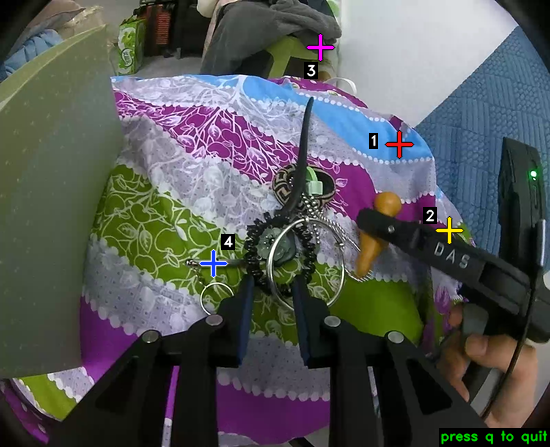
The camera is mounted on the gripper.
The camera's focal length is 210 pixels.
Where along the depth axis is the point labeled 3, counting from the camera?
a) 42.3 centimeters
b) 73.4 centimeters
a
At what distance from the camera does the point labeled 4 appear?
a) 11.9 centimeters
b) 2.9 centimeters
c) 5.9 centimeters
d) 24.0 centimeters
a
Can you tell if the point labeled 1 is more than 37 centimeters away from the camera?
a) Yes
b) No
b
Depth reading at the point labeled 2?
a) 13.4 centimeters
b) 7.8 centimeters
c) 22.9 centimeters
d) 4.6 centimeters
c
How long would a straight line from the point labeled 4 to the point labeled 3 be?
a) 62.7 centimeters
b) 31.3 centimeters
a
